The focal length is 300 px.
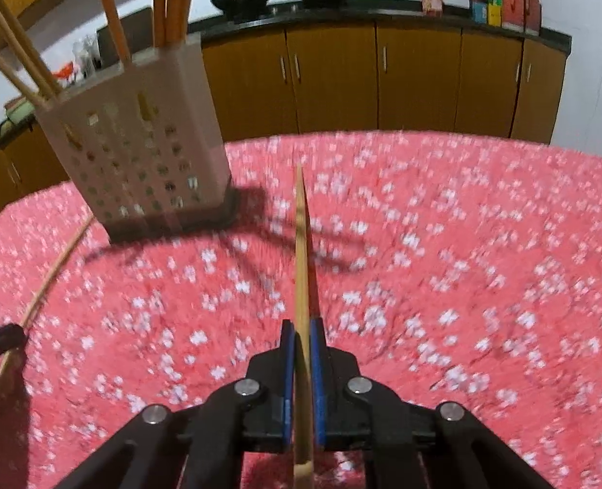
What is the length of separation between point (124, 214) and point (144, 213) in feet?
0.07

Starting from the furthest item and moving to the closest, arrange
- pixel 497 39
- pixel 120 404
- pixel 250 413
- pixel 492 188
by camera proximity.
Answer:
pixel 497 39 > pixel 492 188 > pixel 120 404 > pixel 250 413

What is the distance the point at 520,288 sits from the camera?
6.25 inches

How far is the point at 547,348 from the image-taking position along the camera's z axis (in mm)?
124

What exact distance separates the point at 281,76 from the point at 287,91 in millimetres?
74

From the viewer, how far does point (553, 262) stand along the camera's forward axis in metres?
0.17

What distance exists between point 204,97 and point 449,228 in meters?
0.20

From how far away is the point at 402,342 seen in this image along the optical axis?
149 mm

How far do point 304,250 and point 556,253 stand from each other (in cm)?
20.3

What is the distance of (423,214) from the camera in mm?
220

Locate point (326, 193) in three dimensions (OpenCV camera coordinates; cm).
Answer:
(2.2, -4.4, 25.2)

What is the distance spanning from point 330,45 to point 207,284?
1.23 meters

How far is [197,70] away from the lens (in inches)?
6.61

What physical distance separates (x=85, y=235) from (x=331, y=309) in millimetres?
267

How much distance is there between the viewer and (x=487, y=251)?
7.32 inches

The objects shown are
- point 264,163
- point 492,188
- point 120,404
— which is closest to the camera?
point 120,404

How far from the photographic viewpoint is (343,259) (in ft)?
0.64

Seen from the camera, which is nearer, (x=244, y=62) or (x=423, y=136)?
(x=423, y=136)

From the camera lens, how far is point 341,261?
19.5 cm

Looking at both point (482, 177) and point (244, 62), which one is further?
point (244, 62)

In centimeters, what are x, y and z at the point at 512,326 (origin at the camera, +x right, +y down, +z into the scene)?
(12.6, 4.7, 14.1)

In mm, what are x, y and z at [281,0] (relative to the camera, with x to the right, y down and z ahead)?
(-110, -1374, 1261)

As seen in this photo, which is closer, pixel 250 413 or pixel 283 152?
pixel 250 413
